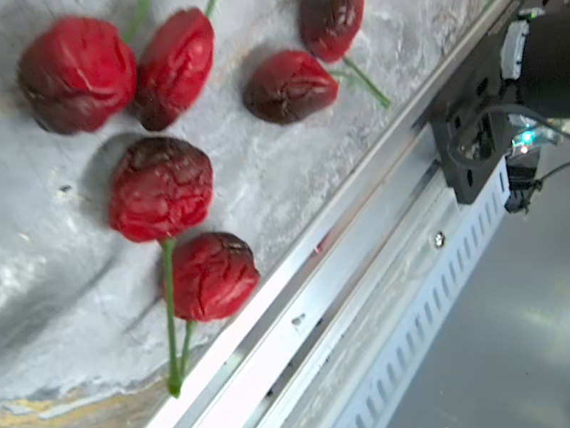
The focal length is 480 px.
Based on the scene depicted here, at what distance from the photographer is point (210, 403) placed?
0.19 m

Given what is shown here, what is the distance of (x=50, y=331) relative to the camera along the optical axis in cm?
13.7

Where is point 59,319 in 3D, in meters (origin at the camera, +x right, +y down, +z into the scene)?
(-0.067, 0.029, 0.138)

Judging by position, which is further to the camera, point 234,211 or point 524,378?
point 524,378

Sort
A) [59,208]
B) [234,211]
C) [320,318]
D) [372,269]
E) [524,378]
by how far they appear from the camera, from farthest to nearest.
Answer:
[524,378]
[372,269]
[320,318]
[234,211]
[59,208]

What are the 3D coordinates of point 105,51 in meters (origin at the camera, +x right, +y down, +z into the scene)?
(-0.045, -0.038, 0.115)

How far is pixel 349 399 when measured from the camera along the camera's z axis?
0.25 metres

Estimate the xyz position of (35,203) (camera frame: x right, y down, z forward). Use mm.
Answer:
(-70, -3, 128)

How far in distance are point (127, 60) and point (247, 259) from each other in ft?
0.23

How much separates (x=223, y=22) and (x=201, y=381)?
12.3 cm

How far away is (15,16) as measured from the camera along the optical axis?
0.389 ft

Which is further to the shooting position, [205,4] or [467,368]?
[467,368]

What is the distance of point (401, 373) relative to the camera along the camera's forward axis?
287mm

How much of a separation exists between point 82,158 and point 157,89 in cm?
3.1

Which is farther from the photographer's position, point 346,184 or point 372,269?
point 372,269

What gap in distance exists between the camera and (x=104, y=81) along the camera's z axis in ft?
0.38

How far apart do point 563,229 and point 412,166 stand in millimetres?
274

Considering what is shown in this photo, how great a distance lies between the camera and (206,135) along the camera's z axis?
0.550 feet

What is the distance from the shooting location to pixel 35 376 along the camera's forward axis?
0.444 feet

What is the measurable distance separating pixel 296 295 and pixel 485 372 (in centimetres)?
22.9

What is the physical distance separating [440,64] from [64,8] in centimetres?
21.2

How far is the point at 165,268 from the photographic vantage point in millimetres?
154

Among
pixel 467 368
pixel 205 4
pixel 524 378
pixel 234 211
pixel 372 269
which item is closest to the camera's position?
pixel 205 4
